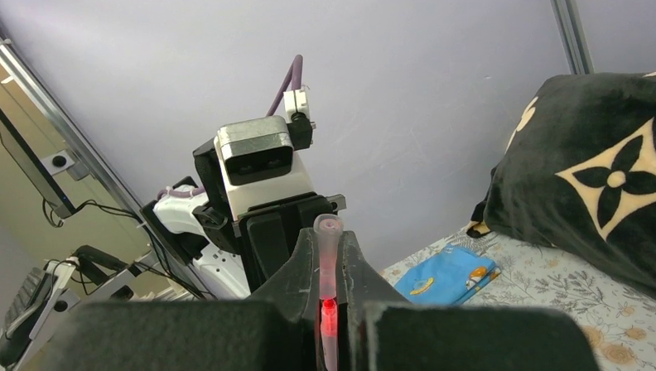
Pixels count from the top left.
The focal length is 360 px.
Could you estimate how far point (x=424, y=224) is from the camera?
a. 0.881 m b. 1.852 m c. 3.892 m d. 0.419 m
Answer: a
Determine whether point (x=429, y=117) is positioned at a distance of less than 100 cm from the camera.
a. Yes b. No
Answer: a
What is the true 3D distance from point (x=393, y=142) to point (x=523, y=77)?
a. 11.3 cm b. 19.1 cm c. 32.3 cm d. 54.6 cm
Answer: c
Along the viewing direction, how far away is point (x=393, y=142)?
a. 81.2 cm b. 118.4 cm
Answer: a
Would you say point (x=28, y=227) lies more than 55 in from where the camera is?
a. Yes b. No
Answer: a
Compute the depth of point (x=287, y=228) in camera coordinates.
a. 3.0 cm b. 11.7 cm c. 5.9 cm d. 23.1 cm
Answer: d
